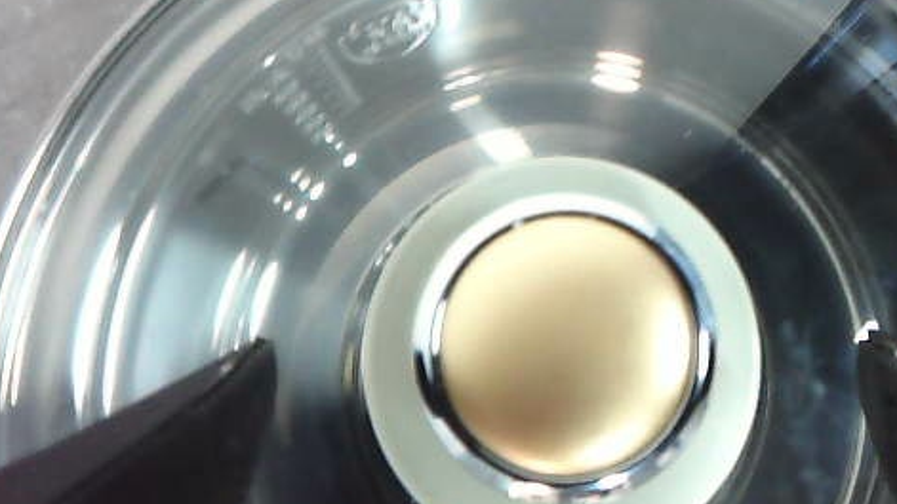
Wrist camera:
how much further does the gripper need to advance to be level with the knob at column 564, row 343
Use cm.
Approximately 0.8 cm.
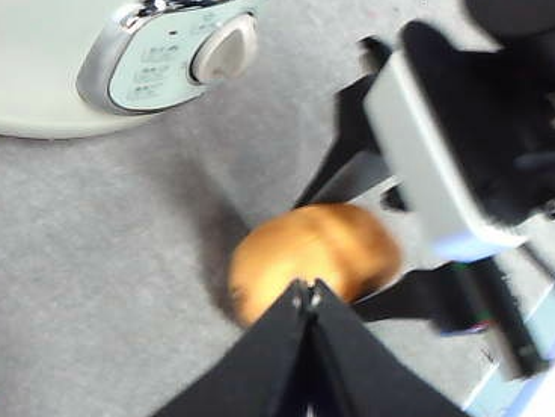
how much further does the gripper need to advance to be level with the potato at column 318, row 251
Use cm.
Approximately 16.4 cm.
